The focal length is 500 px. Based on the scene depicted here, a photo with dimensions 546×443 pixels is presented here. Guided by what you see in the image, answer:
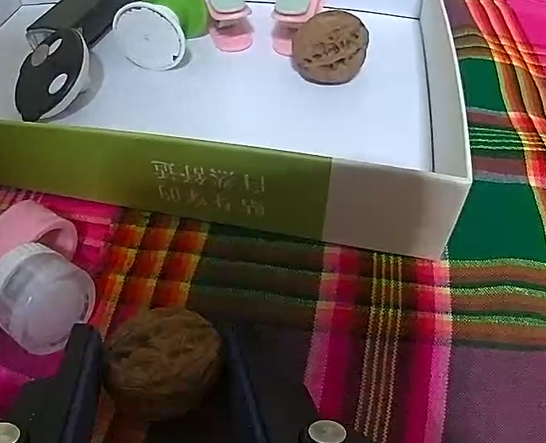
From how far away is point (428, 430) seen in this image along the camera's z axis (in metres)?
0.115

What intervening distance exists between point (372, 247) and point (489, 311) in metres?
0.041

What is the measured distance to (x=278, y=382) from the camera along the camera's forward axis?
98 mm

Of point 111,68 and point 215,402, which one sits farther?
point 111,68

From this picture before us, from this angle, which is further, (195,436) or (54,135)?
(54,135)

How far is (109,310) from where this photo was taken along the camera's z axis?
0.447ft

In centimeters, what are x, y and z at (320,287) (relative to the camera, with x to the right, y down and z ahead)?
(1.4, 1.9, 14.1)

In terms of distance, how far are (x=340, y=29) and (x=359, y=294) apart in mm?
100

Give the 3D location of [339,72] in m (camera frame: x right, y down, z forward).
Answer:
(0.028, -0.058, 0.188)

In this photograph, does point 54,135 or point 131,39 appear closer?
point 54,135

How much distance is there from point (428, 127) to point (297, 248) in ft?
0.246

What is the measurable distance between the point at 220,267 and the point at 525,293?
3.73 inches

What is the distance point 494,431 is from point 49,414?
0.107 m

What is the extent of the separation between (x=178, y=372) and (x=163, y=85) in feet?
0.436

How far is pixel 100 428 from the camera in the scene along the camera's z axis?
4.52 inches

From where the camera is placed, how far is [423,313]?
0.135 m

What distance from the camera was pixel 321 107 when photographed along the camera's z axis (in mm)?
188

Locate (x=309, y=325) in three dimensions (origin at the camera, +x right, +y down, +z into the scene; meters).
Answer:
(0.011, 0.028, 0.134)

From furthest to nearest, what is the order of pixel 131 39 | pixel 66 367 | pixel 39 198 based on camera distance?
pixel 131 39
pixel 39 198
pixel 66 367

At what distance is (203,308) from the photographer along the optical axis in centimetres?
13.7

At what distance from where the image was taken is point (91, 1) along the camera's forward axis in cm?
21.1

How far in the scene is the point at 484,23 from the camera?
0.233 m

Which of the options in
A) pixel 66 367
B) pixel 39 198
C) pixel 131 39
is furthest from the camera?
pixel 131 39
